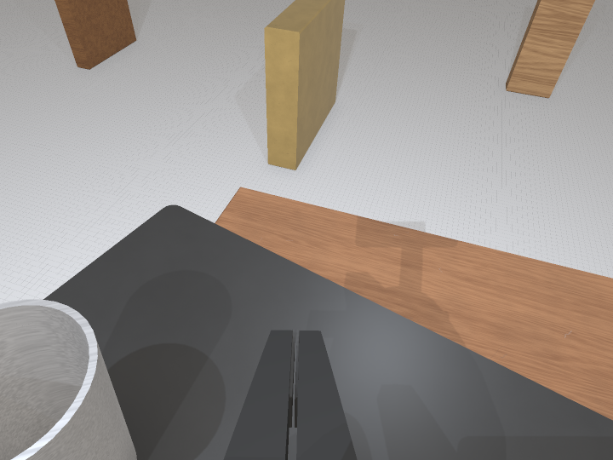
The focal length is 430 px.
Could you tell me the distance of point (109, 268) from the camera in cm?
33.6

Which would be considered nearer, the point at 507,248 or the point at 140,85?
the point at 507,248

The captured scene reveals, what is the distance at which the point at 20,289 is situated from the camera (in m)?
1.09

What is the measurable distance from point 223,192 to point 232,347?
1.13 metres

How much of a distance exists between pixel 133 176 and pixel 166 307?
122.7 cm

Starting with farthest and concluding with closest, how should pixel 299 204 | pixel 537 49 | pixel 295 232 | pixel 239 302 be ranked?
pixel 537 49 > pixel 299 204 > pixel 295 232 > pixel 239 302

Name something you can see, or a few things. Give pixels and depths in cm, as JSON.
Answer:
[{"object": "cup", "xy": [51, 386], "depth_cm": 21.4}]

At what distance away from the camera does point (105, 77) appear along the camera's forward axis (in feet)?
6.25

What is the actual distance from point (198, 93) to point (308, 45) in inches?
29.31

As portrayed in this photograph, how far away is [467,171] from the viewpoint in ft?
4.97

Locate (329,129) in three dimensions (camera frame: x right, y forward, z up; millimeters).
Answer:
(88, 1678, 392)

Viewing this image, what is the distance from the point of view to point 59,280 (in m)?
1.11

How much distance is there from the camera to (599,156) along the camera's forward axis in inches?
63.65

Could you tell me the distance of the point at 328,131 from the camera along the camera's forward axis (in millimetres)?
1664

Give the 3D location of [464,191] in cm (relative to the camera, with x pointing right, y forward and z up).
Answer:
(52.6, 143.6, 12.9)

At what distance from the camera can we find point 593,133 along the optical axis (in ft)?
5.69

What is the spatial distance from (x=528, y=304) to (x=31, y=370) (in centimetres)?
32.4
